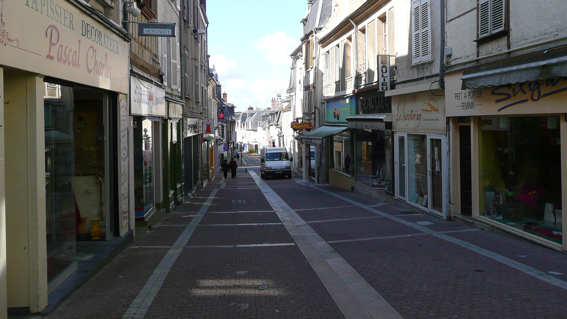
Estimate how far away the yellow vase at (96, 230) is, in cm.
836.7
